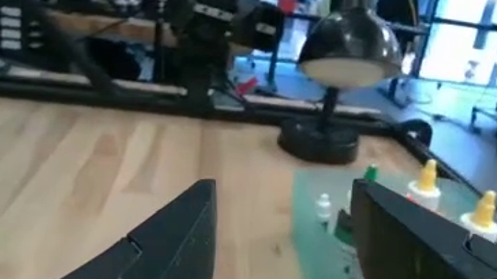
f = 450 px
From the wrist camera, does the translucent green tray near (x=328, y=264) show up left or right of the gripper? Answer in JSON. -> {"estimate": "right"}
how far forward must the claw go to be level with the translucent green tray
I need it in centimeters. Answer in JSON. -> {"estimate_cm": 19.0}
